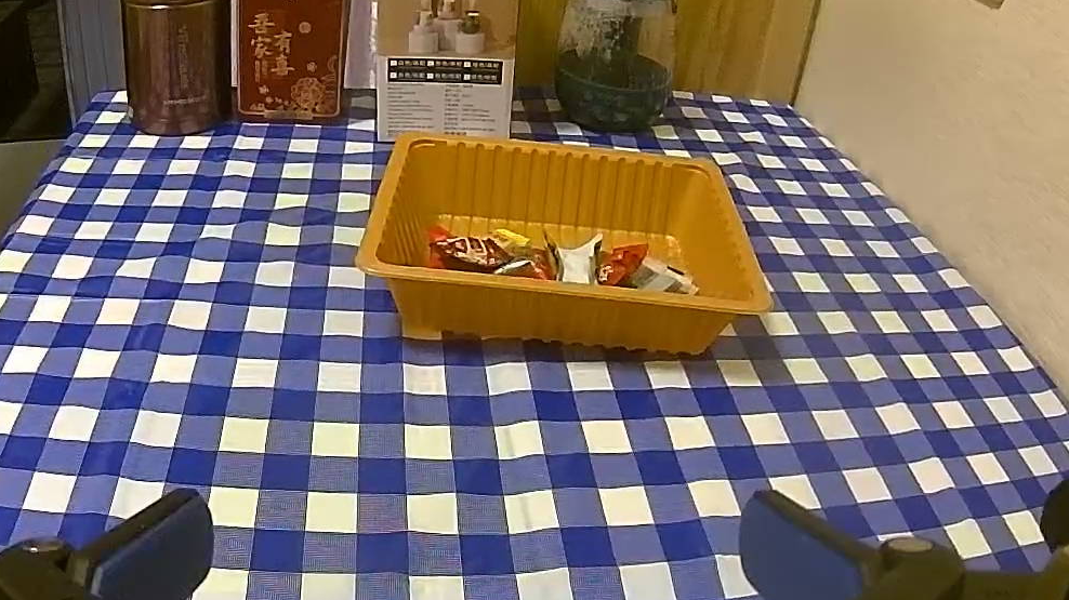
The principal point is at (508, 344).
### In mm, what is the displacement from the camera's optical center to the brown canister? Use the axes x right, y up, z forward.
(-292, 257, 708)

